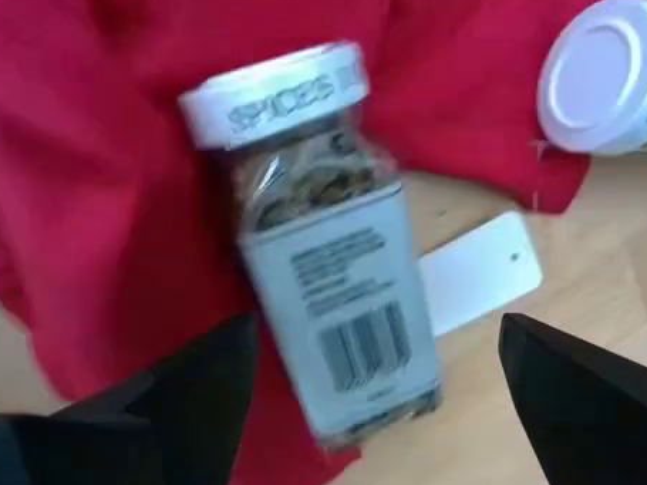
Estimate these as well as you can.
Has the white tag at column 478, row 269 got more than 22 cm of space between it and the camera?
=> Nope.
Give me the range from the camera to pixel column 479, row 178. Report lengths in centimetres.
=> Approximately 16.0 cm.
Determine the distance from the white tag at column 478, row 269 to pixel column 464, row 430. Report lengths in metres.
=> Approximately 0.076 m.
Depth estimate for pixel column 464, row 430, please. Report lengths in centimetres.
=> Approximately 19.8 cm.
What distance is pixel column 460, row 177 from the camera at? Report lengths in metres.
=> Approximately 0.159 m.
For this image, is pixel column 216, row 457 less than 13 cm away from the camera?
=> Yep.
